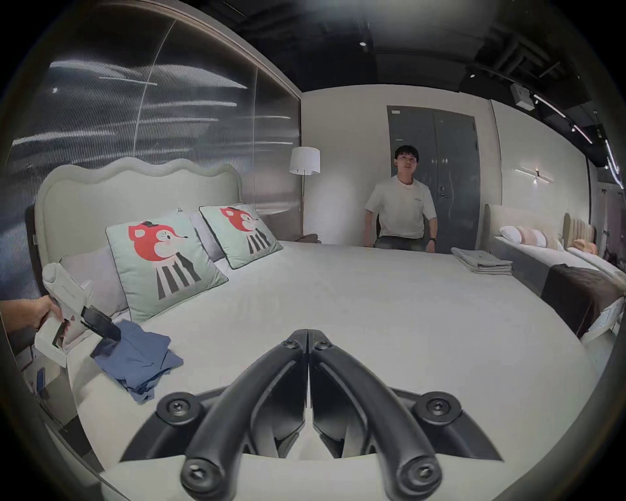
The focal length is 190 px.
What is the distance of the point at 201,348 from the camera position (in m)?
0.345

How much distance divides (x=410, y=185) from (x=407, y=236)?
38.6 centimetres

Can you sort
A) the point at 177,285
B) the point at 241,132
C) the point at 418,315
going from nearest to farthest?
the point at 418,315, the point at 177,285, the point at 241,132

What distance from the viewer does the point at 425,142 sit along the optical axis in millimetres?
2023

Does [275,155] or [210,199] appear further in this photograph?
[275,155]

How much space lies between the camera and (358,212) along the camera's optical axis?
2596 millimetres

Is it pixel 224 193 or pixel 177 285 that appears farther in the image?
pixel 224 193

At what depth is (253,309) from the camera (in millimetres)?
521

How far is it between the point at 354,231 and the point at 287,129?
70.31 inches

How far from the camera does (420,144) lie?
6.768 ft

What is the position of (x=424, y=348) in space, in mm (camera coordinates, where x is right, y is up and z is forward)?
(251, -219, 332)

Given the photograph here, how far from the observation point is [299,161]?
1950 millimetres

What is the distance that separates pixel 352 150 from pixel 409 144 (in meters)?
0.849

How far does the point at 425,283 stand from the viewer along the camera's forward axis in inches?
25.46

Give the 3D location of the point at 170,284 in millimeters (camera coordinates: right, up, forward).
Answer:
(-474, -108, 490)

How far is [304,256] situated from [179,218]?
66.7 cm

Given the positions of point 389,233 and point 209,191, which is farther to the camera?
point 389,233

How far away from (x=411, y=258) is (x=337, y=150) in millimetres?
2162

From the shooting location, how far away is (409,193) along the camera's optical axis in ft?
3.821

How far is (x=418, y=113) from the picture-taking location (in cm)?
191.9

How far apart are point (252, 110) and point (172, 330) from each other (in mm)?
2059

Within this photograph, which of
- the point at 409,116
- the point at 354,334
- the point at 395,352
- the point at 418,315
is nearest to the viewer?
the point at 395,352

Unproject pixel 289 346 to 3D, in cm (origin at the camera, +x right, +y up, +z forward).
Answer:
(-1.2, -4.8, 8.6)
